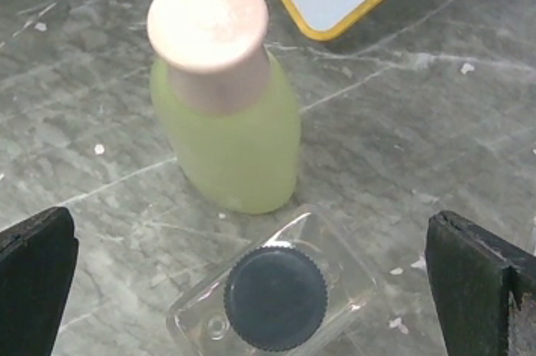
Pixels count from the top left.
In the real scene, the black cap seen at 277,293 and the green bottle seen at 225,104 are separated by 4 in, point to point.
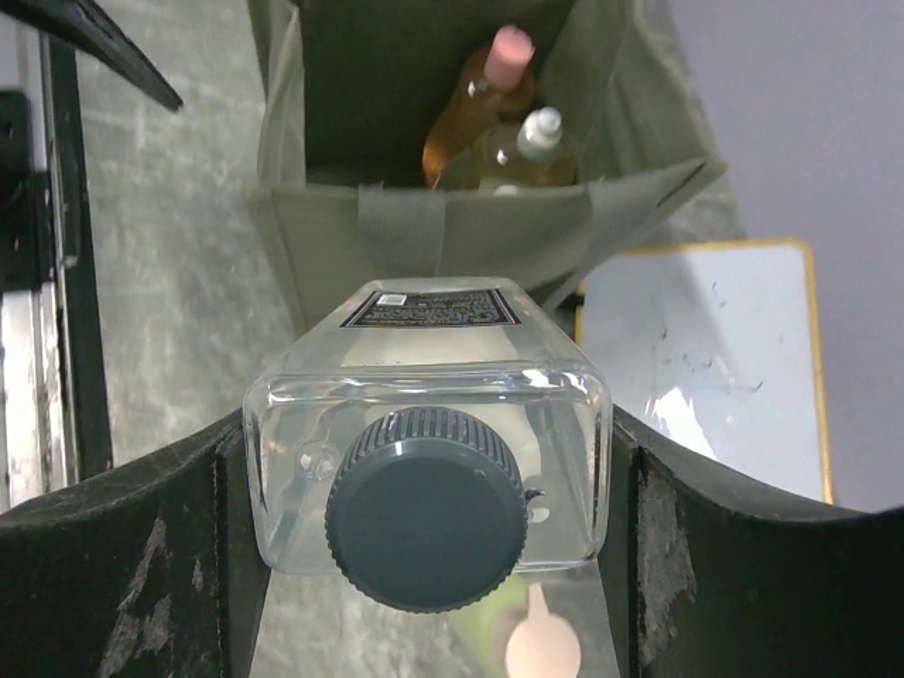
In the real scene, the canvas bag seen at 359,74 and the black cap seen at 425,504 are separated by 18 in, point to point.
